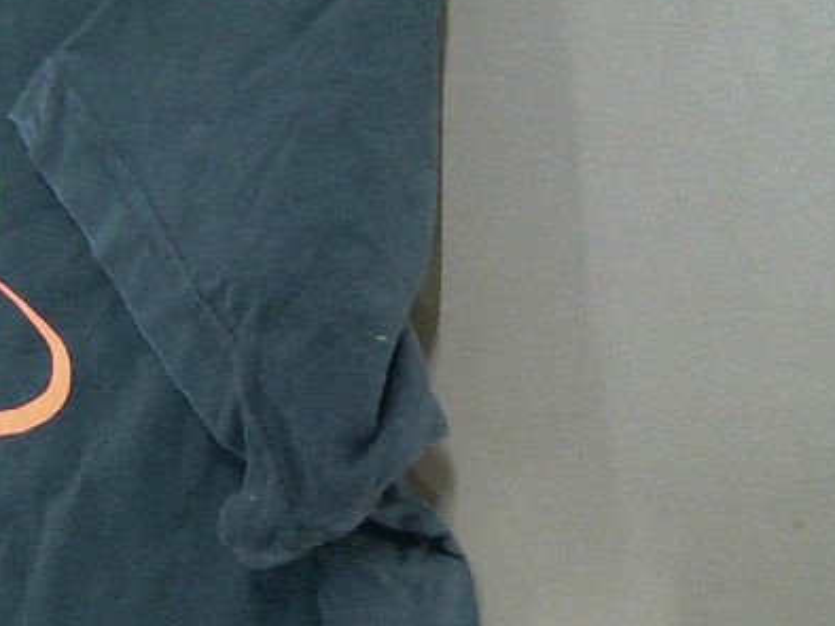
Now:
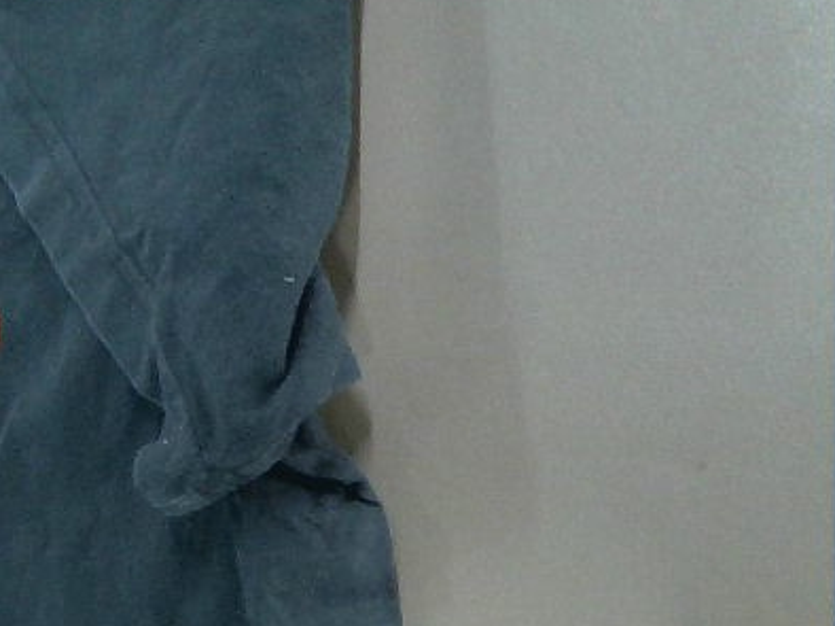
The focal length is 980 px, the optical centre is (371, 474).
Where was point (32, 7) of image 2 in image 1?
[106, 50]
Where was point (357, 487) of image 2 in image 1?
[442, 540]
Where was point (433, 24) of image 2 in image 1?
[518, 74]
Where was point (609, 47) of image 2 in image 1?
[700, 101]
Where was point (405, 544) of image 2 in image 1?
[490, 597]
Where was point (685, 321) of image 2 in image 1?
[781, 379]
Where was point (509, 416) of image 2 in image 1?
[598, 471]
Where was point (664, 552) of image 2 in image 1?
[759, 612]
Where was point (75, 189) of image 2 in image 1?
[151, 235]
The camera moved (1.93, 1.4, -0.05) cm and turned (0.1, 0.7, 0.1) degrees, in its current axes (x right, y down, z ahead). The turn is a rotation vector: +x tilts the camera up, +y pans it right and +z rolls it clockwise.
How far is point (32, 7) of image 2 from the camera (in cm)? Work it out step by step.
Match in image 1: (106, 50)
Lens distortion: small
Corrected for the turn = (106, 50) rotated by (-0.1, -0.7, -0.1) degrees = (93, 51)
Disparity in x = 93 - 32 = 61 px
Pixels from centre = 93 - 371 = -278 px
Depth = (focal length * move right - pixels from centre * move ahead) / disparity = (980 * 1.93 - (-278) * (-0.05)) / 61 = (1891.4 - 13.9) / 61 = 1877.5 / 61 = 30.8 cm
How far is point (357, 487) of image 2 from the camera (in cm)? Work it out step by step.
Match in image 1: (442, 540)
Lens distortion: small
Corrected for the turn = (442, 540) rotated by (-0.1, -0.7, -0.1) degrees = (430, 542)
Disparity in x = 430 - 357 = 73 px
Pixels from centre = 430 - 371 = 59 px
Depth = (focal length * move right - pixels from centre * move ahead) / disparity = (980 * 1.93 - 59 * (-0.05)) / 73 = (1891.4 - (-2.95)) / 73 = 1894.35 / 73 = 25.9 cm
